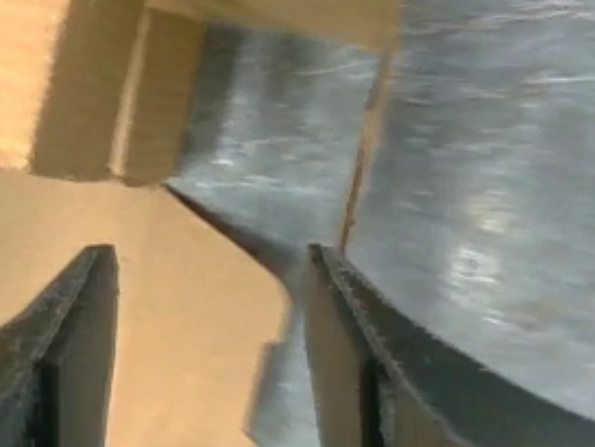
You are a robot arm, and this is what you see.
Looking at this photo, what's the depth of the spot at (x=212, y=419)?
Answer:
That's 0.256 m.
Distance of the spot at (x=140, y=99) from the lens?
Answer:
0.189 m, roughly.
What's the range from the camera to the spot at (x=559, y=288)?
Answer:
About 0.238 m from the camera.
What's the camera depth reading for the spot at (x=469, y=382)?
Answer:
0.091 m or so.
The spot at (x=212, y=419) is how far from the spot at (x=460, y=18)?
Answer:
About 0.135 m.
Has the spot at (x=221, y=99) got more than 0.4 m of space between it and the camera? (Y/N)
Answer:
N.
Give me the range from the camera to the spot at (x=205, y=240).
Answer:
I'd estimate 0.247 m.
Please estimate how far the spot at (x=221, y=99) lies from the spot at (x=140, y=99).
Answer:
My estimate is 0.054 m.
